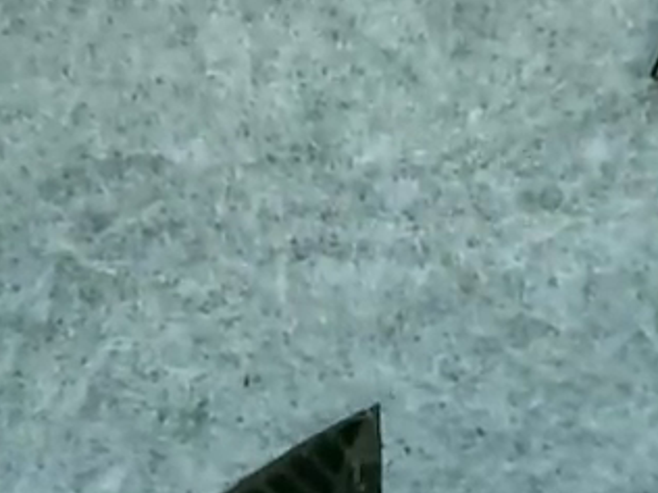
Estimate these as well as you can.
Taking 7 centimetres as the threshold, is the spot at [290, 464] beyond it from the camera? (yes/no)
Yes.
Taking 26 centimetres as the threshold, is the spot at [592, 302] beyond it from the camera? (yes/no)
No.
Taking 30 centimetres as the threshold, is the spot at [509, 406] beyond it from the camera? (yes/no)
No.
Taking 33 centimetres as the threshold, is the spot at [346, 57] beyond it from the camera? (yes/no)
No.
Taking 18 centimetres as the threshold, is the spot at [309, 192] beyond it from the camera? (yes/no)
No.
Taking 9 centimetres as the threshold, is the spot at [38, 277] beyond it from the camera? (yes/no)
Yes.
